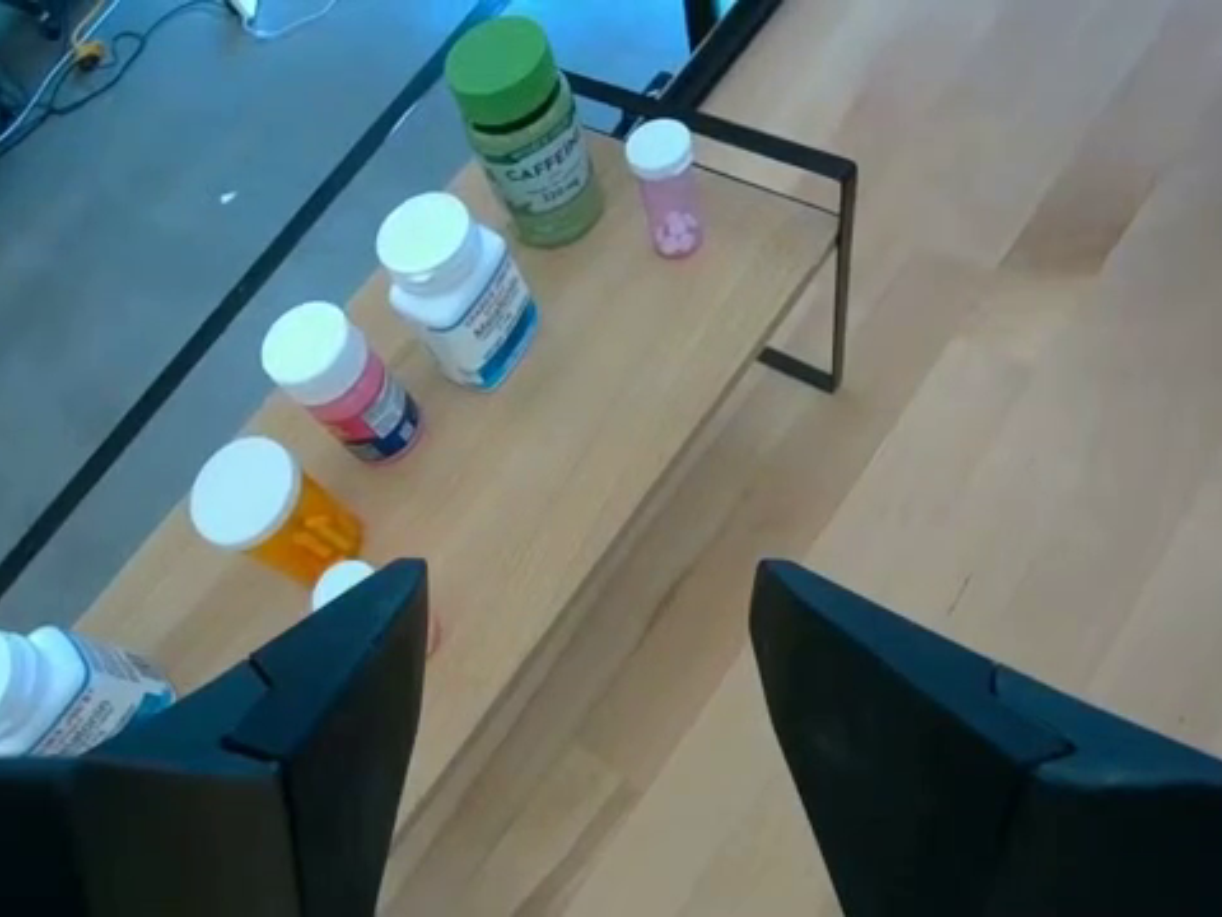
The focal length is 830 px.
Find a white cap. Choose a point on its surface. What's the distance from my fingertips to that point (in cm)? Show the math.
Where the fingertips would meet: pixel (589, 611), depth: about 11.0 cm
White cap: pixel (248, 482), depth: about 31.8 cm
Forward = object depth - fingertip depth = 31.8 - 11.0 = 20.8 cm
Right of the fingertips: about -11.2 cm
Down from the fingertips: about -1.3 cm
Straight-line distance = sqrt(forward^2 + right^2 + down^2) = sqrt(20.8^2 + (-11.2)^2 + (-1.3)^2) = 23.7 cm
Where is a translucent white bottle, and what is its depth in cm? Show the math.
Position in the image: (459, 294)
Edge pixels: (412, 323), (507, 250)
Apparent size = sqrt((507 - 412)^2 + (323 - 250)^2) = 120 px
Actual size: about 5.0 cm
Depth = focal length * actual size / apparent size = 830 * 5.0 / 120 = 34.6 cm
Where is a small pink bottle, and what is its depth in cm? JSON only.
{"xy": [663, 141], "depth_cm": 33.2}
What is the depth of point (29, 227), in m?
2.061
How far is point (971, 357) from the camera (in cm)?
47.4
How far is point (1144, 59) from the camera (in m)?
0.523
